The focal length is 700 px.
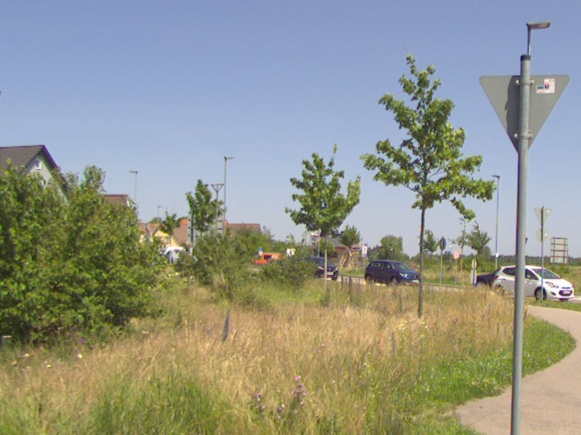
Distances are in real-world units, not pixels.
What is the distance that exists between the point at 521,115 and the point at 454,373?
5023 millimetres

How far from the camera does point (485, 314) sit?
569 inches

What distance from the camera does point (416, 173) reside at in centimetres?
1608

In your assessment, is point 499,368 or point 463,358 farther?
point 463,358

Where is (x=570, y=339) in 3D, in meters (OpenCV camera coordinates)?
(5.63, 2.34, 13.64)

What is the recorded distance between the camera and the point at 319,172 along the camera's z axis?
3078 centimetres

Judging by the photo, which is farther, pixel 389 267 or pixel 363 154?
pixel 389 267

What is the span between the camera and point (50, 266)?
9.49 meters

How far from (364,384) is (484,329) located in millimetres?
5188

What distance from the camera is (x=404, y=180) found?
53.2ft

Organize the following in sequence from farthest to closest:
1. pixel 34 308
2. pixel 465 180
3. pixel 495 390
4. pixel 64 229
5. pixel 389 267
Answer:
pixel 389 267 → pixel 465 180 → pixel 64 229 → pixel 34 308 → pixel 495 390

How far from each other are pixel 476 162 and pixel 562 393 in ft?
28.3

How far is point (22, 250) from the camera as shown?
9237 millimetres

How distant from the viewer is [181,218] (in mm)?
63195

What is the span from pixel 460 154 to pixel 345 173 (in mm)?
15106

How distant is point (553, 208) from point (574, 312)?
6.64 metres

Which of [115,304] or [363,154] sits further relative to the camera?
[363,154]

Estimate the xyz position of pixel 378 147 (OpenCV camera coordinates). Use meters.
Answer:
(2.11, -1.59, 16.78)

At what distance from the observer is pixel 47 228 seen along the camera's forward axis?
36.5 feet

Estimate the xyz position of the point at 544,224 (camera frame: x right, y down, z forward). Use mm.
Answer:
(10458, 252, 28318)

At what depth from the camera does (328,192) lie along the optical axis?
30878 mm

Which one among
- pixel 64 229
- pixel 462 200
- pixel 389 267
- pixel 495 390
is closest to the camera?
pixel 495 390

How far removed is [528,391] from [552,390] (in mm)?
310
